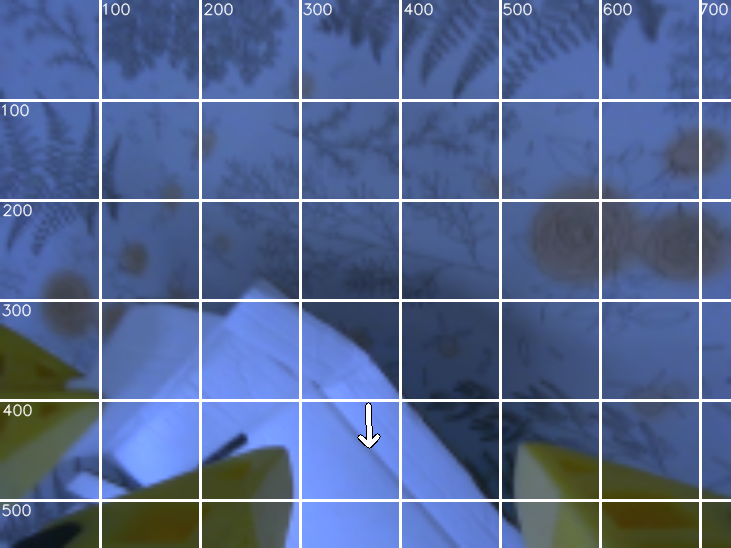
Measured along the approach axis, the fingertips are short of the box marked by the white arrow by 1.6 inches.
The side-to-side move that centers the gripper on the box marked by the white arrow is 0.4 inches to the left.
